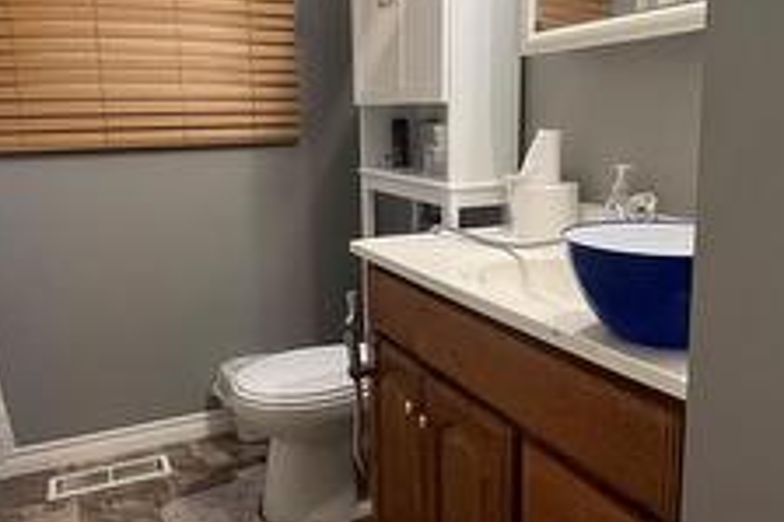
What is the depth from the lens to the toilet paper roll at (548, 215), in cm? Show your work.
Opposite edges: (508, 211), (578, 211)
Actual size across the view ≈ 15.4 cm
Size in pixels = 578 − 508 = 70 px
Focal length ≈ 690 px
Distance = focal length × actual size ÷ size in pixels = 690 × 15.4 ÷ 70 = 151.8 cm
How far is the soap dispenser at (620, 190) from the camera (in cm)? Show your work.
Opposite edges: (625, 163), (614, 218)
Actual size across the view ≈ 11.4 cm
Size in pixels = √((625 − 614)² + (218 − 163)²) = 56 px
Distance = focal length × actual size ÷ size in pixels = 690 × 11.4 ÷ 56 = 140.5 cm
